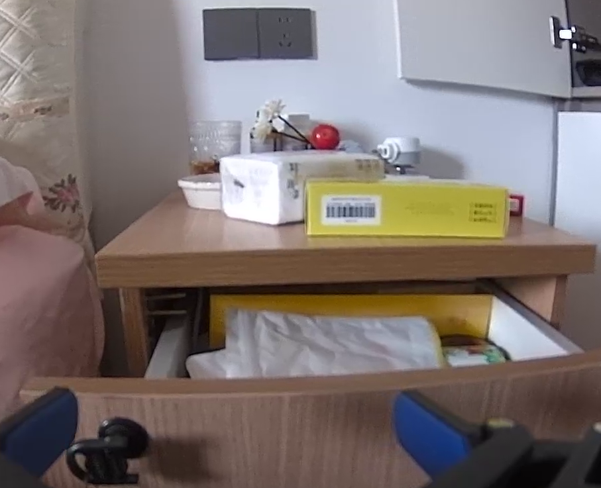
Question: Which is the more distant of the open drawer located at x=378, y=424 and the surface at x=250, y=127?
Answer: The surface at x=250, y=127 is the farther one.

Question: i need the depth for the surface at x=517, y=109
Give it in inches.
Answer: 32.8 inches, roughly.

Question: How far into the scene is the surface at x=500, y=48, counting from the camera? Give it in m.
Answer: I'd say 0.776 metres.

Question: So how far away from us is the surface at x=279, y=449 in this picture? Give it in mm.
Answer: The camera is 207 millimetres from the surface at x=279, y=449.

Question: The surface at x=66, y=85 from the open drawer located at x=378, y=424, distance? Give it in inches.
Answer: Approximately 24.4 inches.

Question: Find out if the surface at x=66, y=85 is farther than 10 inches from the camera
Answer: Yes

